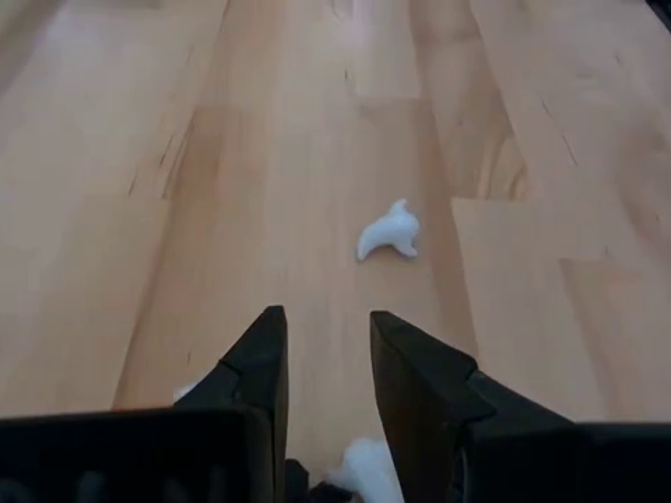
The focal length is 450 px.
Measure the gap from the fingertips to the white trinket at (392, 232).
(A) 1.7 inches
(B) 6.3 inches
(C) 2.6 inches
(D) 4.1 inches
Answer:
(D) 4.1 inches
